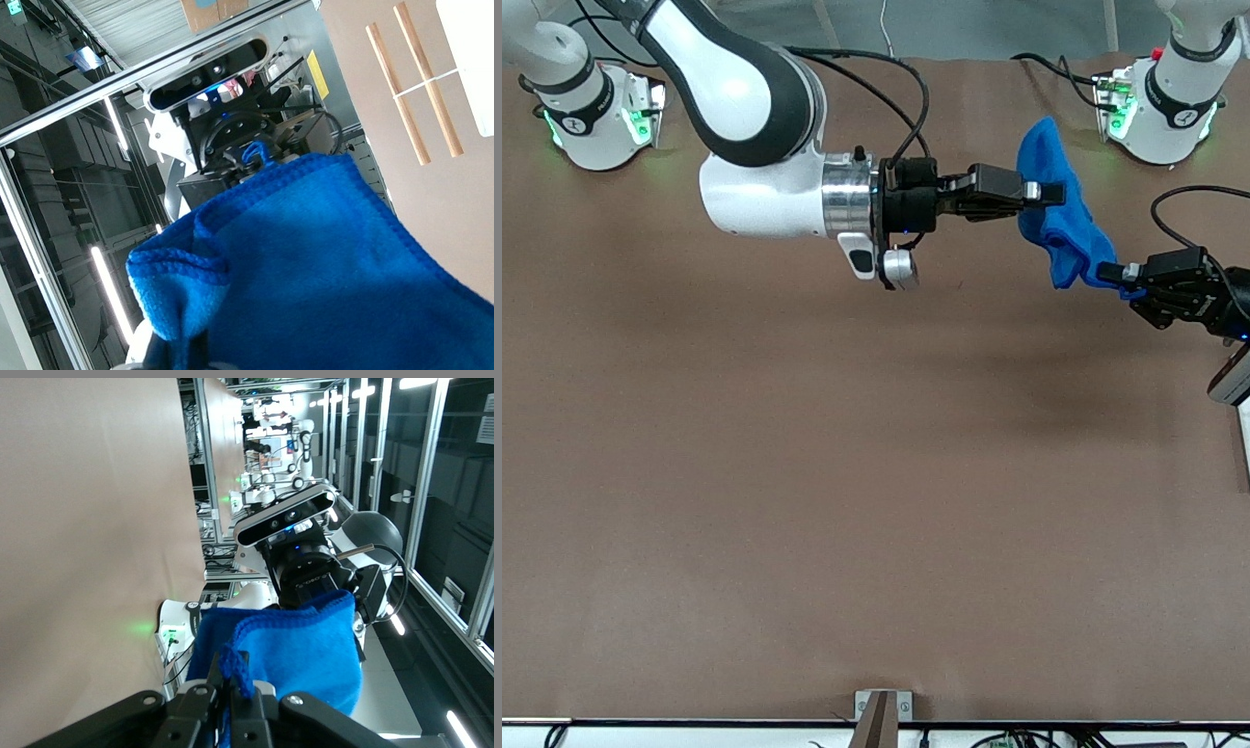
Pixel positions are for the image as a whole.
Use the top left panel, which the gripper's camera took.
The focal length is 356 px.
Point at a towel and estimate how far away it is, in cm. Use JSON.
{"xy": [320, 299], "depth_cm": 15.2}
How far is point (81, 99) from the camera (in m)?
1.071
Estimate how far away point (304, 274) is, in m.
0.157
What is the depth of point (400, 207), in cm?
92.7
